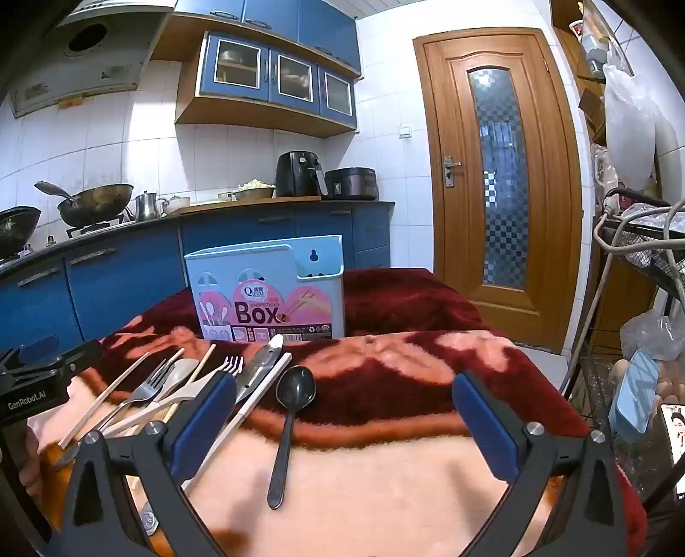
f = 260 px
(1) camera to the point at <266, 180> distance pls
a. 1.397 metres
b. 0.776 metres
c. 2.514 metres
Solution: a
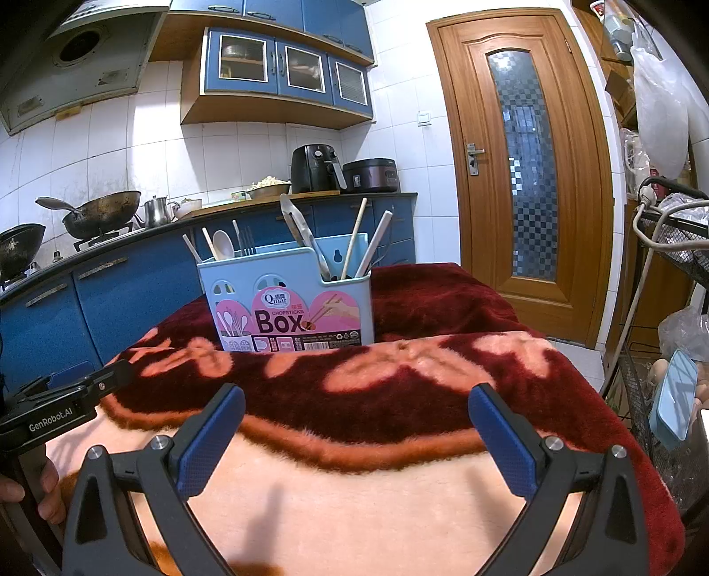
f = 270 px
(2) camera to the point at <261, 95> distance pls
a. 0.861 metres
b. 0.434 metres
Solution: a
